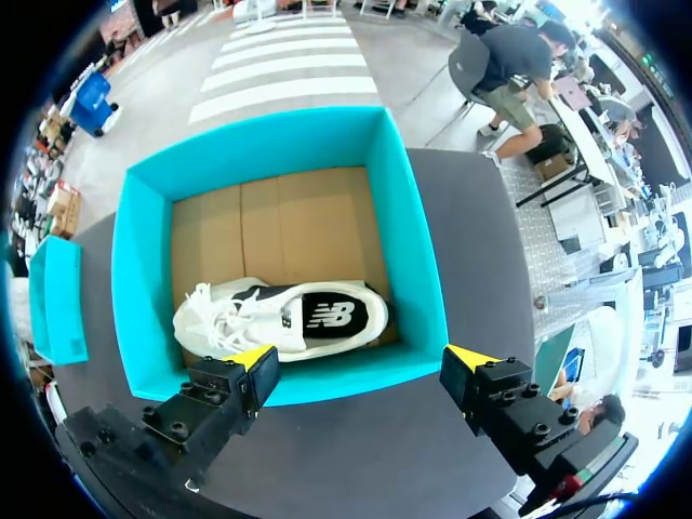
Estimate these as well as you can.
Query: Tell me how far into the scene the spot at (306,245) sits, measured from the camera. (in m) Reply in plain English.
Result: From the viewpoint of this photo, the spot at (306,245) is 0.326 m away.
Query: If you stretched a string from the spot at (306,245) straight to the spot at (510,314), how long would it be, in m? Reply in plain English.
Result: The Euclidean distance from the spot at (306,245) to the spot at (510,314) measures 0.399 m.
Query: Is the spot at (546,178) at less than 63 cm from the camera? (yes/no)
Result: No.
